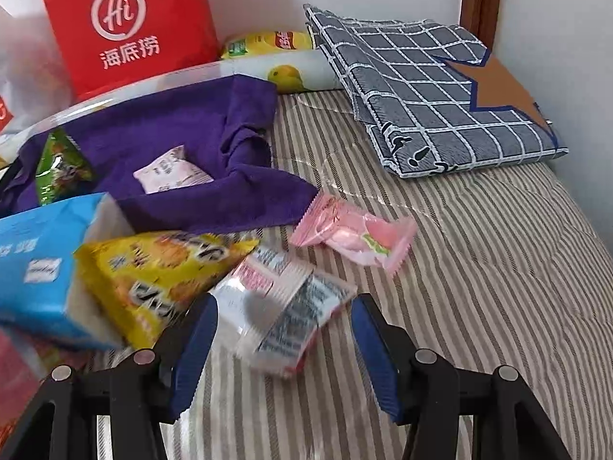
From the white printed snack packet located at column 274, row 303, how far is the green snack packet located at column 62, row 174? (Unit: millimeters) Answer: ~235 mm
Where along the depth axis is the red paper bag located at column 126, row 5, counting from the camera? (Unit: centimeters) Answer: ~26.7 cm
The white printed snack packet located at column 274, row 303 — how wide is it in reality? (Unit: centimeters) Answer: ~5.4 cm
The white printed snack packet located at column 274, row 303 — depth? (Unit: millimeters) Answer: ~142 mm
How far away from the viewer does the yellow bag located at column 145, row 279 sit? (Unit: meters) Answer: ~0.130 m
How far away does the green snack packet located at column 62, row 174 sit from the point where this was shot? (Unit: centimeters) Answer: ~22.0 cm
